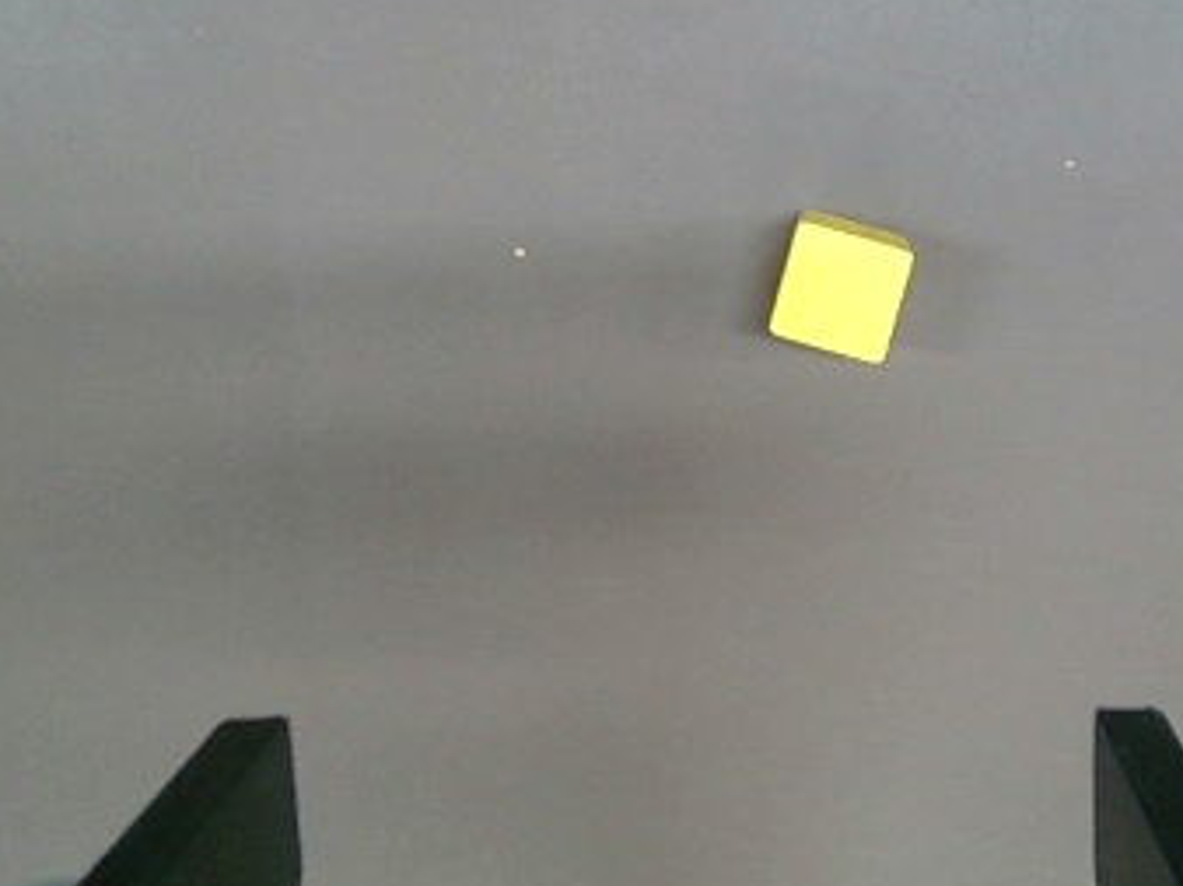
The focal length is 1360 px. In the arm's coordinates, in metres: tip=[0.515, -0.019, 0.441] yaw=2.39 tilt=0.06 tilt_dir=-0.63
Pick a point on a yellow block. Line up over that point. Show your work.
Yellow block: at (838, 288)
Going straight down, the gripper lands at: (808, 269)
Offset right in the image ≈ 0.012 m
Offset up in the image ≈ -0.007 m
Image right, in the arm's axes = (cos(yaw), sin(yaw)) = (cos(2.39), sin(2.39)) = (-0.731, 0.683)
Image up, in the arm's axes = (-sin(yaw), cos(yaw)) = (-0.683, -0.731)
Move = offset right × image right + offset up × image up = 0.012 × (-0.731, 0.683) + (-0.007) × (-0.683, -0.731) = (-0.004, 0.013) m
Goal = tip + move = (0.515, -0.019) + (-0.004, 0.013) = (0.511, -0.006) m
Length of the move = √((-0.004)² + 0.013²) = 0.014 m
Lined up before moving (within 0.02 m)? 0.014 < 0.02, so yes
